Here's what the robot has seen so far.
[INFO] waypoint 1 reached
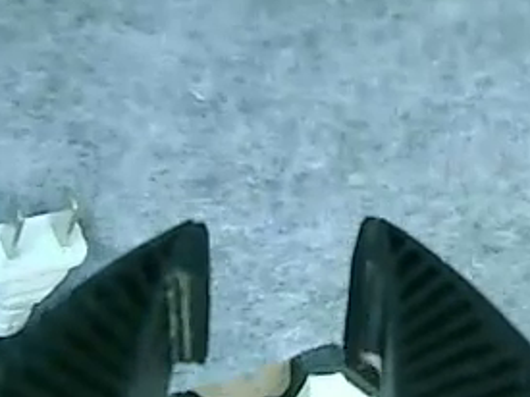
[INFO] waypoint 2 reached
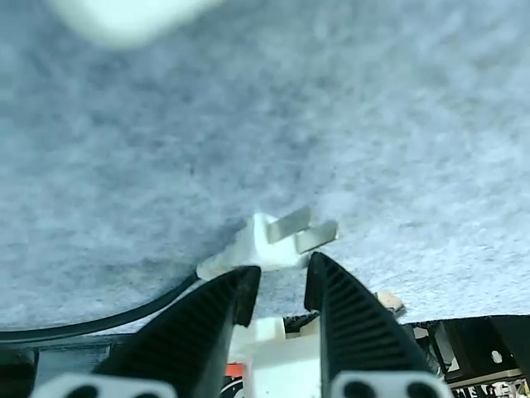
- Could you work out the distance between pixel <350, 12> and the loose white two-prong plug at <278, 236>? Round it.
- 0.07 m
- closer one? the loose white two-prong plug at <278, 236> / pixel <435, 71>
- pixel <435, 71>
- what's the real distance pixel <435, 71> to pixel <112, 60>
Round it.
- 0.06 m
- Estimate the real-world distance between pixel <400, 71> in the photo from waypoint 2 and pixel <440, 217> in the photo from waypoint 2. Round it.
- 0.08 m
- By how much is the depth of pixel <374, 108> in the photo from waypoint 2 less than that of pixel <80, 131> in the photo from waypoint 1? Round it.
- 0.11 m
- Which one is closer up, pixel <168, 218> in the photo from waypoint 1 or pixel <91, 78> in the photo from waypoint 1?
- pixel <91, 78> in the photo from waypoint 1
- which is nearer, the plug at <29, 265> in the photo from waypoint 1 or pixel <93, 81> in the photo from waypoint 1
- pixel <93, 81> in the photo from waypoint 1
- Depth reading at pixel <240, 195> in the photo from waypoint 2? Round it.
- 0.10 m
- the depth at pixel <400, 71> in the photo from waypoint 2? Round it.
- 0.07 m
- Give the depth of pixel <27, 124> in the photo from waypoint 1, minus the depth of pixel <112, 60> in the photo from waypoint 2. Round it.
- 0.12 m
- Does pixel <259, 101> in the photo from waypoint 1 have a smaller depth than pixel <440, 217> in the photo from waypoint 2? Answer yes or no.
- no
